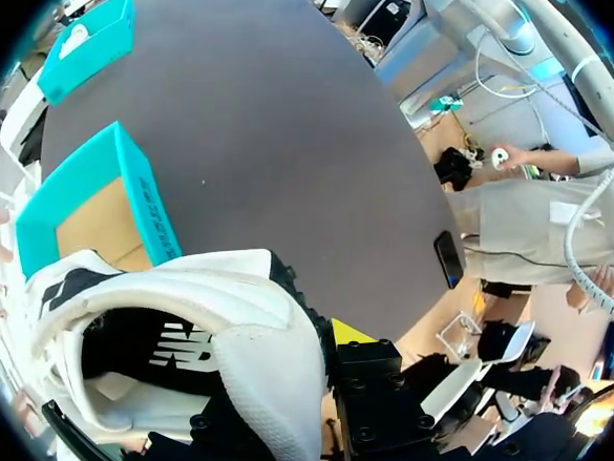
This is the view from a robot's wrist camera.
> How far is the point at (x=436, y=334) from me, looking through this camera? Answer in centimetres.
around 145.7 cm
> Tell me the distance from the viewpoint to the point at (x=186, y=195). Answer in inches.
around 13.8 in
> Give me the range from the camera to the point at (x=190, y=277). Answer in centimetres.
around 8.0 cm
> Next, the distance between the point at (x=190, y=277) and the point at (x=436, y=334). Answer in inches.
around 76.9 in
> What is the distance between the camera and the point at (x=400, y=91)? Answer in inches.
around 31.2 in
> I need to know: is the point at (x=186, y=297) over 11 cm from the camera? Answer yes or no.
no
